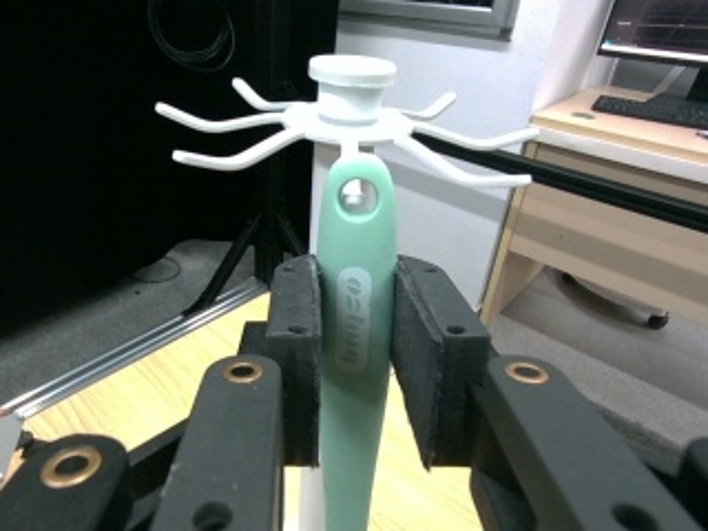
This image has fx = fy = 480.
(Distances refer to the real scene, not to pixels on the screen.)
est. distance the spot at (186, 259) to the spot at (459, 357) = 1.92 metres
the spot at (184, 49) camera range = 1.42 metres
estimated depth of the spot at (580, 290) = 1.94 metres
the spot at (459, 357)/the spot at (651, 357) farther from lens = the spot at (651, 357)
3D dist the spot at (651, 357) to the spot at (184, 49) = 1.77 metres
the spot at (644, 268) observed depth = 1.31 metres
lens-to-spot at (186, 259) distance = 1.87 metres
